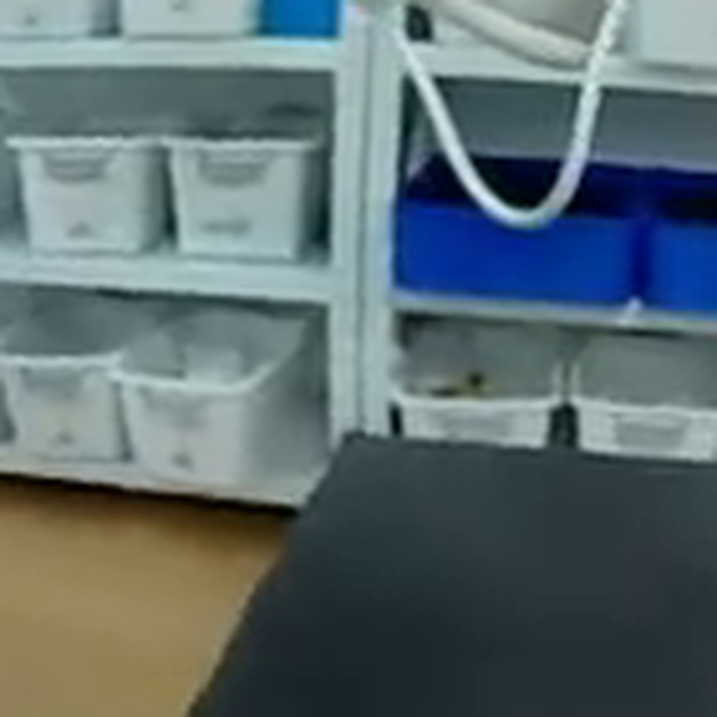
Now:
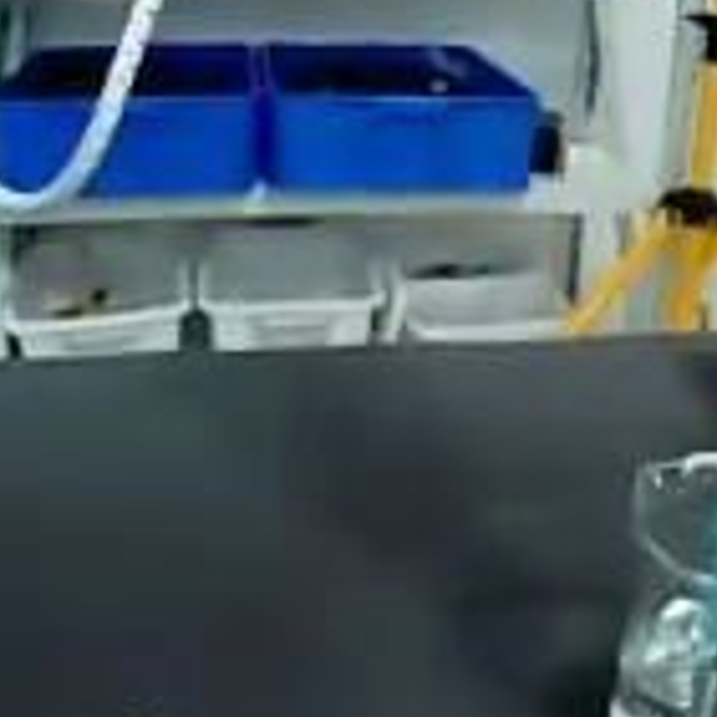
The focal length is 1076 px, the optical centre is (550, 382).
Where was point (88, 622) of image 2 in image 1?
[505, 622]
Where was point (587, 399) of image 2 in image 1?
out of view
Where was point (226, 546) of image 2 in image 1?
[601, 587]
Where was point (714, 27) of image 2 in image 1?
out of view
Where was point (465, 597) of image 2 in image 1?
out of view
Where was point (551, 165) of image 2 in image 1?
out of view
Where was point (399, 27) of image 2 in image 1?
out of view
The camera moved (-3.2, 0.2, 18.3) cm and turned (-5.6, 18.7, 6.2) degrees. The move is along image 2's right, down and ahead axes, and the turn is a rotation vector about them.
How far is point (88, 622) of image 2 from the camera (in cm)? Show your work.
Match in image 1: (505, 622)
Lens distortion: too large to triangulate
Depth ≈ 32.0 cm
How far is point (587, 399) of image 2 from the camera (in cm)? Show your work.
Match in image 1: out of view, so can't triangulate
Depth ≈ 50.3 cm
